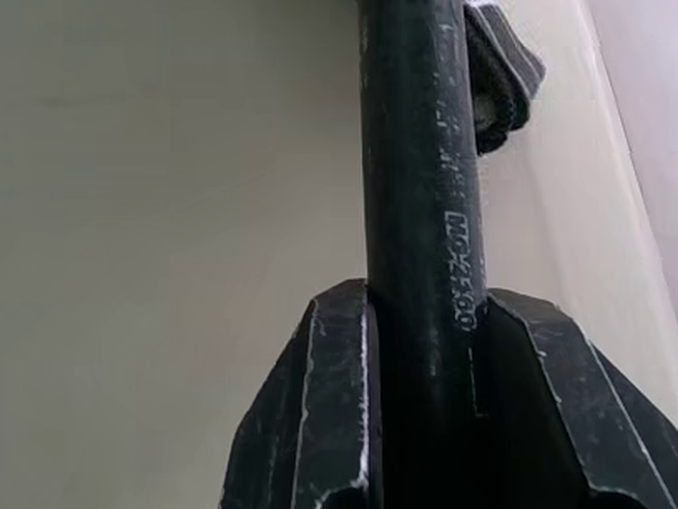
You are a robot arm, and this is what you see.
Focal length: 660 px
> Quick one: how much further out is point 542,30 than point 393,328?
A. 31.5 cm B. 17.3 cm
B. 17.3 cm
